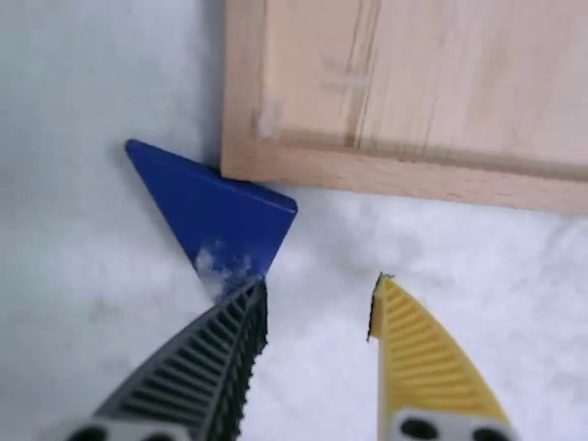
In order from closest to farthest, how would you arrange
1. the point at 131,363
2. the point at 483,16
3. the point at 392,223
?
the point at 483,16 < the point at 392,223 < the point at 131,363

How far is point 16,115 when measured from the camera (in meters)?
0.12

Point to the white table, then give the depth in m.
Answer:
(84, 109), 0.115 m

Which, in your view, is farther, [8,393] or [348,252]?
[8,393]

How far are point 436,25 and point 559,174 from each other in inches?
2.24

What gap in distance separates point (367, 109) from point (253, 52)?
34 millimetres

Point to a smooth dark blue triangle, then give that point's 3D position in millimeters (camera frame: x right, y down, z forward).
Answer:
[215, 216], at (-23, -2, 122)

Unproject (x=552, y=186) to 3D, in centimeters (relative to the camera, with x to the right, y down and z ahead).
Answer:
(7.6, -1.1, 12.3)

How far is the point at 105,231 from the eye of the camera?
0.428 ft

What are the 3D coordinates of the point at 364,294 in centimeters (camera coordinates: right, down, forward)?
(2.4, 2.4, 14.0)

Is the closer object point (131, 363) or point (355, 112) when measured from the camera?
point (355, 112)

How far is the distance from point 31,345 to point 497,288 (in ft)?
0.54

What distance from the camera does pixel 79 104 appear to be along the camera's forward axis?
115 millimetres

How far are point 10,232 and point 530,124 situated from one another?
0.521 ft

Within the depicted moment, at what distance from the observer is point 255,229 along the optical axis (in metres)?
0.12

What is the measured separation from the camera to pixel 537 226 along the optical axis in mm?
129

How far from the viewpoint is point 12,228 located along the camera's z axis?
0.428 ft

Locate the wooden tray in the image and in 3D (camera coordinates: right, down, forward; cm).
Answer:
[385, 175], at (2.6, -1.4, 11.9)

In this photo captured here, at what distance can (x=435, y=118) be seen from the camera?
115 millimetres

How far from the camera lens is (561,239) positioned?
13.1cm
